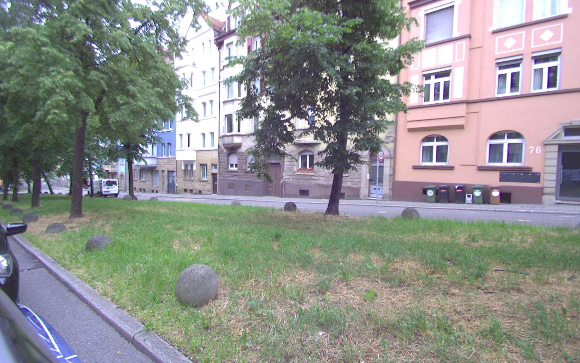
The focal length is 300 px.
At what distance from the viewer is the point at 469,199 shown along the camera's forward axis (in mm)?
14892

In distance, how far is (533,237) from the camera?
5167mm

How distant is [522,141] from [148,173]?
40.2 m

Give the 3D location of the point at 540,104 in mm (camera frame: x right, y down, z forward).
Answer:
(11444, -3322, 13502)

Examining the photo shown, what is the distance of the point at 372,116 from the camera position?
24.0ft

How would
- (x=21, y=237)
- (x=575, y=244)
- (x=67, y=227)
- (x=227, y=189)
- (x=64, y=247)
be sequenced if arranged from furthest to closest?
(x=227, y=189) > (x=67, y=227) > (x=21, y=237) > (x=64, y=247) > (x=575, y=244)

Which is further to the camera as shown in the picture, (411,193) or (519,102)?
(411,193)

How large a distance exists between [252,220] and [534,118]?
13806 millimetres

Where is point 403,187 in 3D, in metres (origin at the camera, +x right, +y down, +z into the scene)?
(6.87, 0.37, 17.55)

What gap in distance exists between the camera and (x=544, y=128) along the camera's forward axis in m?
13.4

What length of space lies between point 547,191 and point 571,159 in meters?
1.63

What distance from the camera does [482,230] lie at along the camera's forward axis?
20.5 feet

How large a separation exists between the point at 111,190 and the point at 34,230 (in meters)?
24.6

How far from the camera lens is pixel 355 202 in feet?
60.3

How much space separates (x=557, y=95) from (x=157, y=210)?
58.7 ft

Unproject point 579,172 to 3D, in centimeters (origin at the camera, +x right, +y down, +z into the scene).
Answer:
(1261, -34, 1293)

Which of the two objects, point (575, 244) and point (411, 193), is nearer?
point (575, 244)

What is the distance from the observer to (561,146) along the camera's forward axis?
521 inches

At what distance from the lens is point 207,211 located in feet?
35.6

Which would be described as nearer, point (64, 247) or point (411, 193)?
point (64, 247)

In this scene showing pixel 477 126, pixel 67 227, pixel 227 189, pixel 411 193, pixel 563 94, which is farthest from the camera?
pixel 227 189

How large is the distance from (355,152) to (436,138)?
36.4ft

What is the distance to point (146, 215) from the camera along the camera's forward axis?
10918mm
